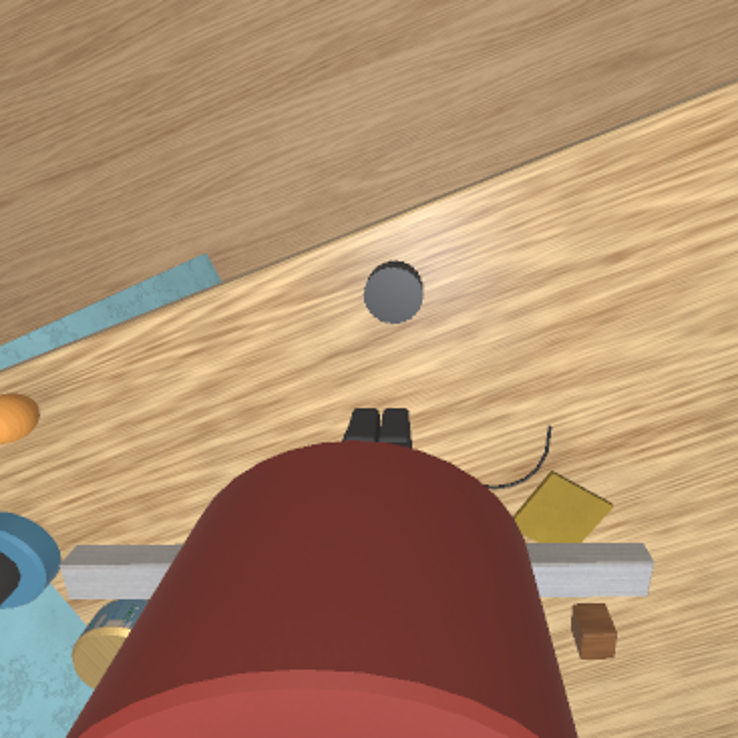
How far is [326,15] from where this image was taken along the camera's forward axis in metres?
0.872

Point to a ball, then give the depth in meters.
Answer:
(7, 419), 0.376 meters

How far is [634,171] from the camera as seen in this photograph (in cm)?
26.8

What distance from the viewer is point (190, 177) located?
3.519 feet

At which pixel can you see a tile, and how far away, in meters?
(560, 511), 0.398 meters

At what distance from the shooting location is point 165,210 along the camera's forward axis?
1116 millimetres

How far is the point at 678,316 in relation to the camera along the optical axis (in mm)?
310

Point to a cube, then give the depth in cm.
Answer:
(594, 632), 42.3 cm

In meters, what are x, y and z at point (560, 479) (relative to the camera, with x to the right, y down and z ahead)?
(0.166, 0.089, 0.383)

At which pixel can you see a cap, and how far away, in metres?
[393, 292], 0.306 metres

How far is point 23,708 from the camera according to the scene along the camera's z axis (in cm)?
59.0

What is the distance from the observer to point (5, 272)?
1.241 metres

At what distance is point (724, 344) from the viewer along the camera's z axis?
12.44 inches
